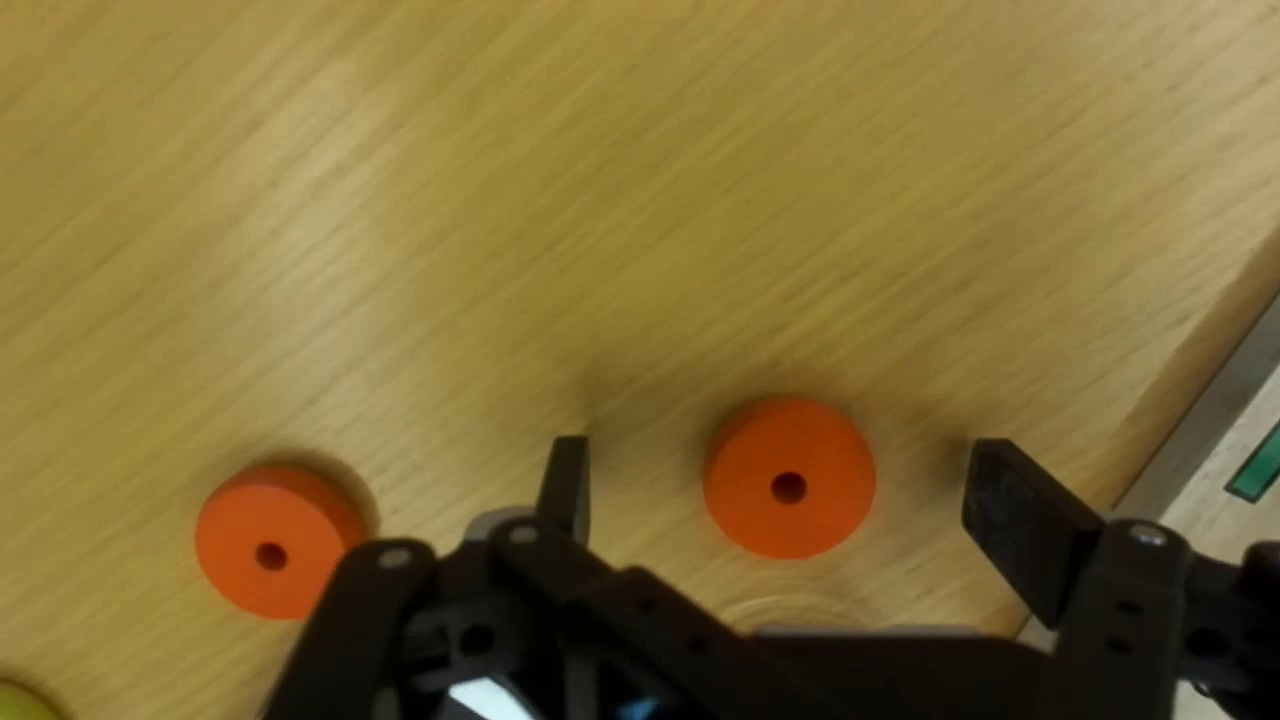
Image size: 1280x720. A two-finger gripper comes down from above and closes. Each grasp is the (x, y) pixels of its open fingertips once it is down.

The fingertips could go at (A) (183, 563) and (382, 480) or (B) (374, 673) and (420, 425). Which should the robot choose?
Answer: A

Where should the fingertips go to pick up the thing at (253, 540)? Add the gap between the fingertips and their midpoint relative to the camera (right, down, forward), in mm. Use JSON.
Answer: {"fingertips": [[184, 450], [367, 601]], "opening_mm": 55, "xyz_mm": [-86, 39, 174]}

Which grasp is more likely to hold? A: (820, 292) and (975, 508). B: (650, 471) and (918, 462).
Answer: B

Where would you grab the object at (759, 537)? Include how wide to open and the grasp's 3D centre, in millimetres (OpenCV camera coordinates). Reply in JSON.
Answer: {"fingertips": [[659, 509], [914, 430]], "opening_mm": 59, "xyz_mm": [32, 24, 165]}

